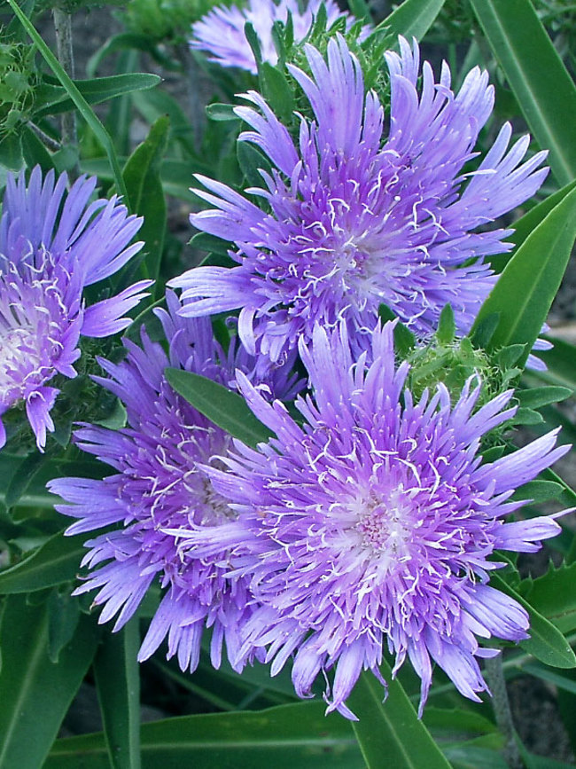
Estimate the distance from the camera to the flower center at (386, 527). In centimetres, please. Leave out the unit.
24.9
How wide should I open the fingers to get around the narrow leaf blade at (219, 405)? In centimetres, please. Leave out the unit.
0.7
What's the flower center at (386, 527)'s width? In centimetres, please. Leave out the unit.
1.2
The flower center at (386, 527) from the green leaf at (149, 192), distance? In centimetres, please. Leave out the unit.
10.7
